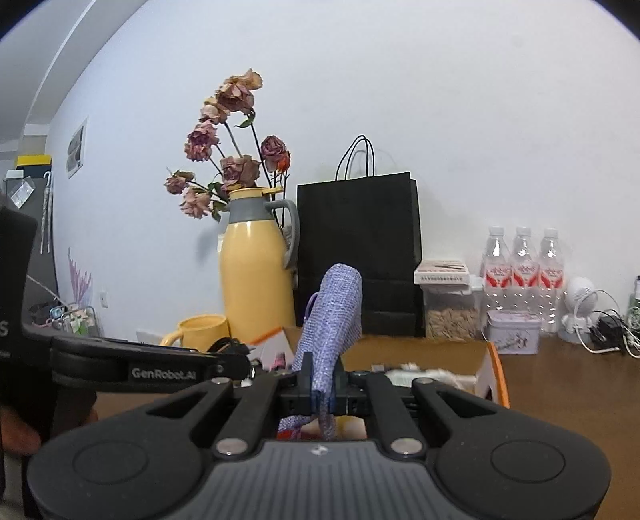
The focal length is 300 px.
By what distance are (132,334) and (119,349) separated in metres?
1.441

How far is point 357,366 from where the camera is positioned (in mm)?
441

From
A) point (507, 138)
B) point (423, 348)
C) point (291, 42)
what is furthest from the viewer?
point (291, 42)

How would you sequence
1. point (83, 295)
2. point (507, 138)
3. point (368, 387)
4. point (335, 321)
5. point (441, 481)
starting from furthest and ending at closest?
point (83, 295), point (507, 138), point (335, 321), point (368, 387), point (441, 481)

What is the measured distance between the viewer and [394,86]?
0.570 m

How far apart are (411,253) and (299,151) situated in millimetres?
409

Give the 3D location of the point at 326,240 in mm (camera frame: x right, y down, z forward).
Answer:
(11, -100, 610)

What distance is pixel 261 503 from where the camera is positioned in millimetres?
39

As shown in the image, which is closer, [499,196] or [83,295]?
[499,196]

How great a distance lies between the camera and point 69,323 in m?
1.222

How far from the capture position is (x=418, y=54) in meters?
0.522

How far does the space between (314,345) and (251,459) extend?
0.236ft

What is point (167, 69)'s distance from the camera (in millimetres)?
873

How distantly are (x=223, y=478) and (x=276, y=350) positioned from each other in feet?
1.374

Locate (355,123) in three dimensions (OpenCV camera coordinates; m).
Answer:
(0.083, -0.394, 0.632)

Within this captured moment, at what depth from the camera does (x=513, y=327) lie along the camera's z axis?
0.444 m

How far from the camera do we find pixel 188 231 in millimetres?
935

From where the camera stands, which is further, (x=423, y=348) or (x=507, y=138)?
(x=507, y=138)

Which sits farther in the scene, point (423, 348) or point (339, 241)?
point (339, 241)

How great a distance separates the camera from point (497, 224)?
21.39 inches

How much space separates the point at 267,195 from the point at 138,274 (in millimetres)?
915

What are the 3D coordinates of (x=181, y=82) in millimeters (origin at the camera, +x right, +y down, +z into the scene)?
(-539, -794, 850)

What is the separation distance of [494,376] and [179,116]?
1187 mm
